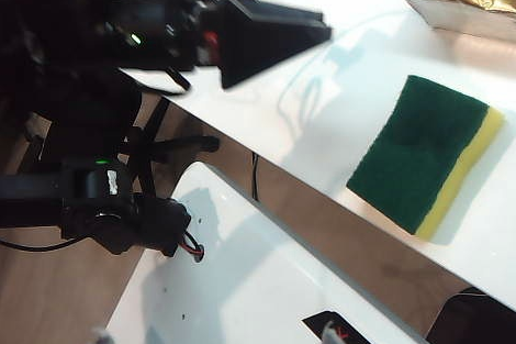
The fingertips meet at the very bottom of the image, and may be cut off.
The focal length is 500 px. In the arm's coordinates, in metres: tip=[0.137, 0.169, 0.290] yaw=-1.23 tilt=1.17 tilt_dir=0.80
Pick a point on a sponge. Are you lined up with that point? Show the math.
Sponge: pixel (438, 131)
Where the gripper would land, going straight down: right of the image
Gap right in the image ≈ -0.068 m
Gap up in the image ≈ 0.149 m
Image right, in the arm's axes = (cos(yaw), sin(yaw)) = (cos(-1.23), sin(-1.23)) = (0.334, -0.942)
Image up, in the arm's axes = (-sin(yaw), cos(yaw)) = (0.942, 0.334)
Move = gap right · image right + gap up · image up = -0.068 · (0.334, -0.942) + 0.149 · (0.942, 0.334) = (0.118, 0.114) m
Target = tip + move = (0.137, 0.169) + (0.118, 0.114) = (0.255, 0.283) m
Distance to move = √(0.118² + 0.114²) = 0.164 m
Lined up (within 0.02 m)? 0.164 ≥ 0.02, so no
